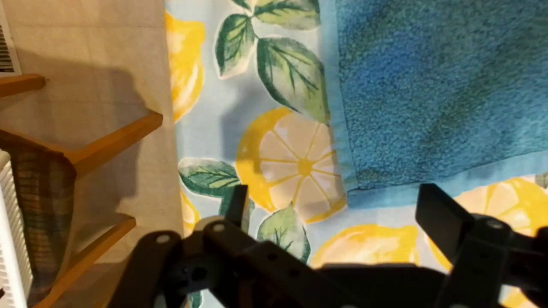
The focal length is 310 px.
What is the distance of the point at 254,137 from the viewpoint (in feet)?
0.621

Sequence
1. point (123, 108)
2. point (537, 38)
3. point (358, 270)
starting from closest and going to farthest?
point (358, 270)
point (537, 38)
point (123, 108)

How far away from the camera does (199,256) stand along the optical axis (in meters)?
0.111

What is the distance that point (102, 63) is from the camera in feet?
3.048

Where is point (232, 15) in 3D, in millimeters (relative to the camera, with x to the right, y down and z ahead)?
(-23, -75, 166)

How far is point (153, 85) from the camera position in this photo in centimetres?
93.7

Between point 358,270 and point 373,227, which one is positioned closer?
point 358,270

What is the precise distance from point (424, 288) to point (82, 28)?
3.551ft

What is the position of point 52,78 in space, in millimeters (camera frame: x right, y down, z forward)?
(-685, -239, 962)

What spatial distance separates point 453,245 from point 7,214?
0.616 metres

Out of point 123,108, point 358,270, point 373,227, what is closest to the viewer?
point 358,270

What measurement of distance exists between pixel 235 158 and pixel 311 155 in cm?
4.7

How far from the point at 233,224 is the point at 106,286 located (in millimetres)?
1232

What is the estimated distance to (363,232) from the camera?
0.670ft

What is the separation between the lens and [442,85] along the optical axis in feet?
0.544

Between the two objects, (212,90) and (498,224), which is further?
(212,90)

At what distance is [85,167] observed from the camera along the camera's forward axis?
25.34 inches

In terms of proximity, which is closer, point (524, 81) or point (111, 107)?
point (524, 81)

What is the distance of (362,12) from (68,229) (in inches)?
28.22

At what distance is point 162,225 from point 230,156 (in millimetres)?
1021

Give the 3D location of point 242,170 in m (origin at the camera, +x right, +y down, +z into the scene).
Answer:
(-0.021, 0.009, 0.198)

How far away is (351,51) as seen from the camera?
0.162 meters

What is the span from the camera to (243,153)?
19.4 centimetres
